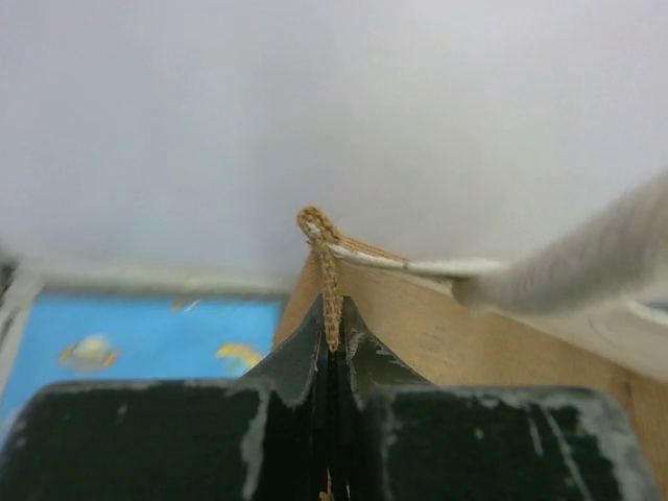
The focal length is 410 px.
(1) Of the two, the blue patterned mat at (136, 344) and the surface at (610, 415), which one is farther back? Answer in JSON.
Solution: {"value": "blue patterned mat at (136, 344)"}
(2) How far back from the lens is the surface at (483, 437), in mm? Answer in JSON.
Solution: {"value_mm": 32}
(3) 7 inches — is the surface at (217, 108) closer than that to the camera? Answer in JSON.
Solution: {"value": false}
